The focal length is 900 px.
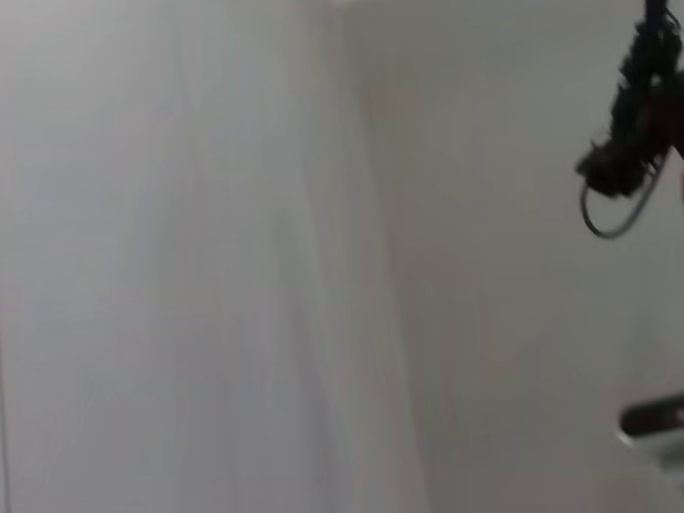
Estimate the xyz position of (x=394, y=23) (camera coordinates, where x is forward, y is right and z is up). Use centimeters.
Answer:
(187.8, 10.8, 48.0)

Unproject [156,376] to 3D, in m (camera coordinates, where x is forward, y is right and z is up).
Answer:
(0.873, -0.180, -0.117)

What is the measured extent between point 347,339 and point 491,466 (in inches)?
15.82

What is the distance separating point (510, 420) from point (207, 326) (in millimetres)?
797

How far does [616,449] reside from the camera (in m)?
1.56

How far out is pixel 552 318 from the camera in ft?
5.38

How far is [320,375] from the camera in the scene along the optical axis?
1271 mm

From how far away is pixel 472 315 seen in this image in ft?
5.52

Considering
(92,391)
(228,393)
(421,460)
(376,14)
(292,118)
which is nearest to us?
(92,391)

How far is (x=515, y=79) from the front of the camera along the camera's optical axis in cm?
177.2

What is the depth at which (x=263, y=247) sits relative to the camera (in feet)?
3.92

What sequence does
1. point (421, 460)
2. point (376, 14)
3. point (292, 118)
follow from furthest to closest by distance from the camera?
point (376, 14)
point (421, 460)
point (292, 118)

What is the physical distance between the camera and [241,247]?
113.0 centimetres

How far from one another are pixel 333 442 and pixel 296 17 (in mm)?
760

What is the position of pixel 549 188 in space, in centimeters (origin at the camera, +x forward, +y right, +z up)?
(169.9, 38.2, 12.6)

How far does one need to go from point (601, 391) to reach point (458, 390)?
244mm

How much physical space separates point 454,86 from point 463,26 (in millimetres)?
129

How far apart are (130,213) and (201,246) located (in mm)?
137

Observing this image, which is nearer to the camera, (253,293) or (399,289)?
(253,293)

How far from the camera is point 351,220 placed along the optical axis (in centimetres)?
159.2

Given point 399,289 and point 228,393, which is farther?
point 399,289

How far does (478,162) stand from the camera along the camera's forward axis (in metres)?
1.75

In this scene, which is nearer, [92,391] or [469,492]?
[92,391]
